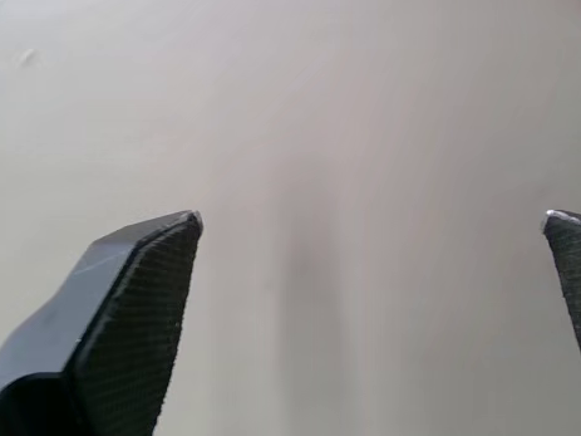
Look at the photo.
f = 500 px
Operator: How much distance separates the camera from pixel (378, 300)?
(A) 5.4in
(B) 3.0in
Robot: (A)
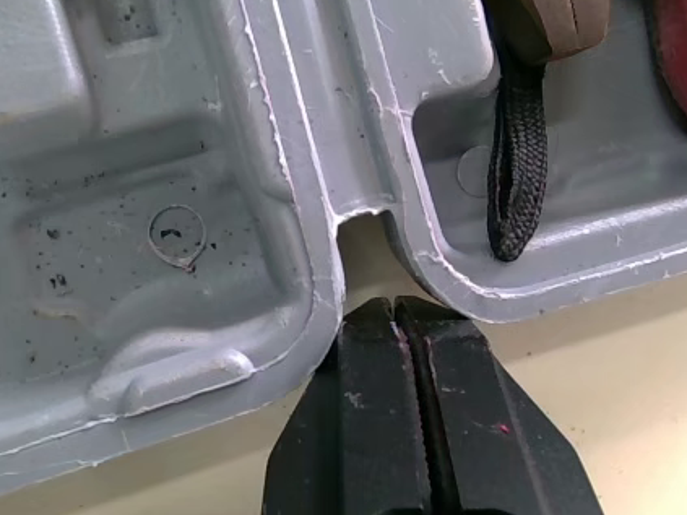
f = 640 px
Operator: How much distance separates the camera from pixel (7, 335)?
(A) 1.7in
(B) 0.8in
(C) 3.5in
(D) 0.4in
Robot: (C)
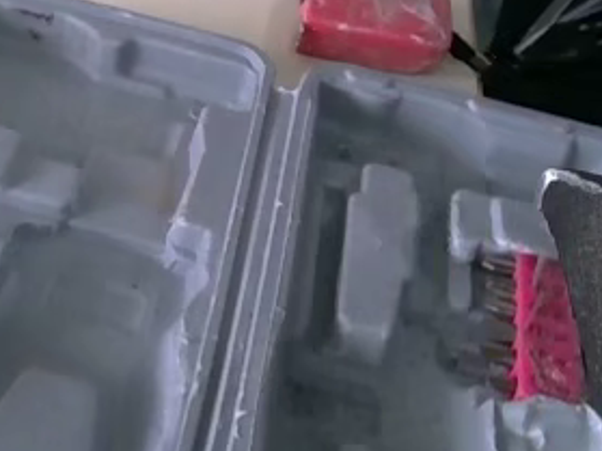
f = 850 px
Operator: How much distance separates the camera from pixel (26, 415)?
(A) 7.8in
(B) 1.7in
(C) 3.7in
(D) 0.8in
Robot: (A)
